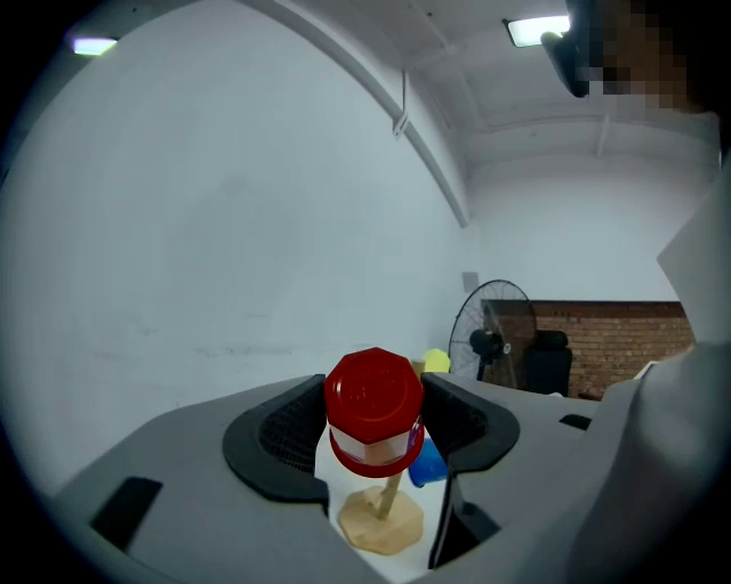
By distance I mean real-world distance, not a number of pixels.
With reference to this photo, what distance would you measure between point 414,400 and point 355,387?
2.7 cm

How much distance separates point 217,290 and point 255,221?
0.491ft

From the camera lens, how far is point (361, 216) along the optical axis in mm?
518

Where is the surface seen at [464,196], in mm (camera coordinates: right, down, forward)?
(963, -985, 1507)

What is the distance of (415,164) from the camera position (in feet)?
2.735

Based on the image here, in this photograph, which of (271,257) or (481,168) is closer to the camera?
(271,257)

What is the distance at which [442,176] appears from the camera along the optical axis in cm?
101.3

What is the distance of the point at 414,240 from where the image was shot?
0.787 meters

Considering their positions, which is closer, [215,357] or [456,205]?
[215,357]

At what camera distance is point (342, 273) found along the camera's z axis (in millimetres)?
466

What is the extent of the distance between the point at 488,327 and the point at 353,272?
3.310ft

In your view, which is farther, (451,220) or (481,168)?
(481,168)

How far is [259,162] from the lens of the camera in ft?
0.912

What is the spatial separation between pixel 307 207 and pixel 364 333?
0.396 m

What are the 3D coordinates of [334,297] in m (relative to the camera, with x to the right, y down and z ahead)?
(-0.095, 0.012, 0.447)

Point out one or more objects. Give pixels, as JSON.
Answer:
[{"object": "blue cup", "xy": [431, 462]}]

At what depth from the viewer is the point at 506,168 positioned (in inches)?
57.20

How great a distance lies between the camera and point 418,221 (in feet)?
2.723
